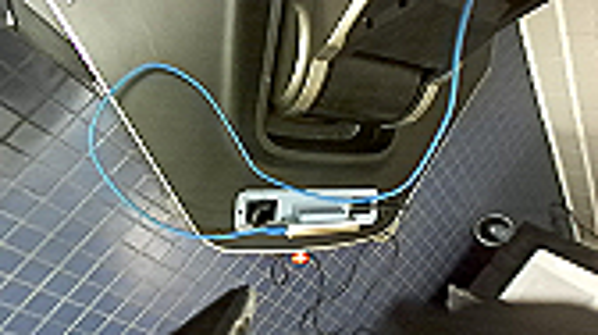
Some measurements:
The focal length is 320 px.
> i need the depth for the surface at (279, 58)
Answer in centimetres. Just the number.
32.6
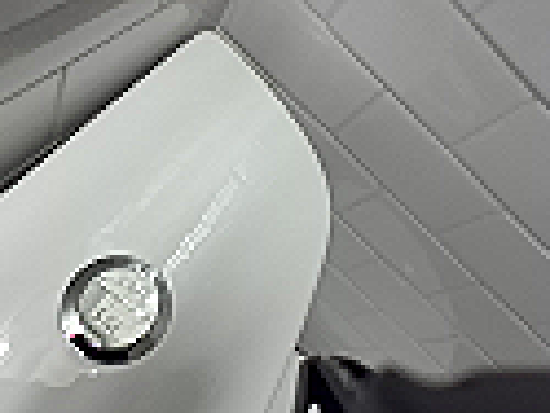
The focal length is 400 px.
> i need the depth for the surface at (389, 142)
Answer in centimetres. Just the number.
37.8
